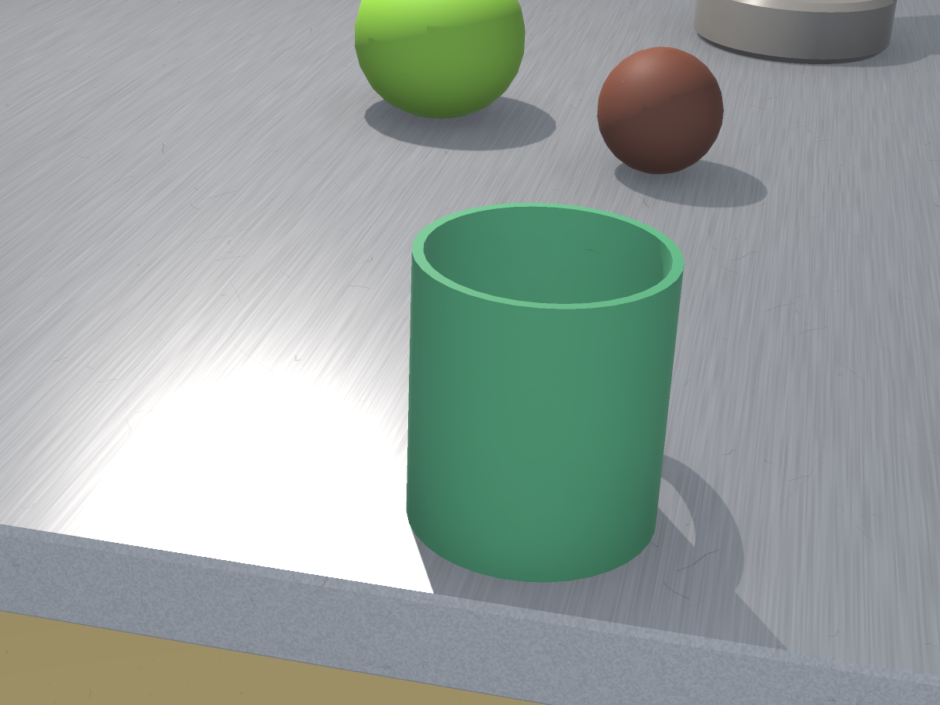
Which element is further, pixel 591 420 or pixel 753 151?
pixel 753 151

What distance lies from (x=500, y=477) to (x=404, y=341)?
14.8 centimetres

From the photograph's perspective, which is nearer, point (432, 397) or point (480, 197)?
point (432, 397)

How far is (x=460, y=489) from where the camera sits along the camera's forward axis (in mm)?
401

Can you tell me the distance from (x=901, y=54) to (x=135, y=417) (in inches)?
23.19

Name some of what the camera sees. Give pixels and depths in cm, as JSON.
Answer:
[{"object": "ball", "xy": [660, 110], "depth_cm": 66.1}]

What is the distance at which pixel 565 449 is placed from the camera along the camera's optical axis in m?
0.388

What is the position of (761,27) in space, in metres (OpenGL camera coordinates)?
(0.166, 0.185, -0.868)

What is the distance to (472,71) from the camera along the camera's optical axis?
719 mm

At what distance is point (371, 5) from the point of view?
2.380 feet

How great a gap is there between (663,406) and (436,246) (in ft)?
0.247

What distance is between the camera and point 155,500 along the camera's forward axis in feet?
1.425

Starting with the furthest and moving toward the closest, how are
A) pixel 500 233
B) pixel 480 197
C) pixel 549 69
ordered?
pixel 549 69
pixel 480 197
pixel 500 233

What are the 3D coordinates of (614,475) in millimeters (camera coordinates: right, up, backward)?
(38, -32, -397)

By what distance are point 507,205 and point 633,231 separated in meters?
0.036

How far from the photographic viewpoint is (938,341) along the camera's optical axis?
54.9 centimetres

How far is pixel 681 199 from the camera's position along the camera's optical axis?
0.669 m

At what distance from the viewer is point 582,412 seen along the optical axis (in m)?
0.384
